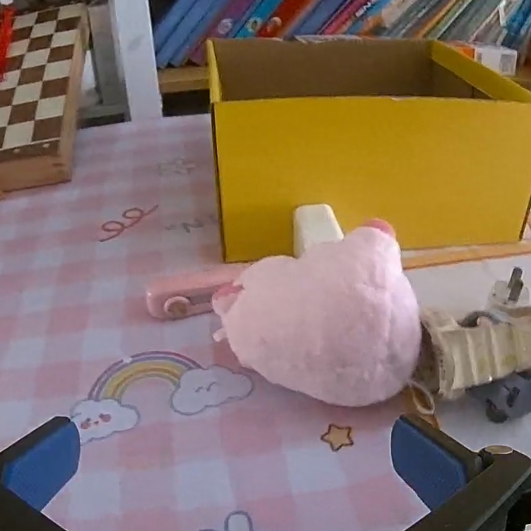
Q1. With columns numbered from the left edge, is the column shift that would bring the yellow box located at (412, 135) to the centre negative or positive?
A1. Negative

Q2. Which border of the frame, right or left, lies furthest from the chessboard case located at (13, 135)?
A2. Right

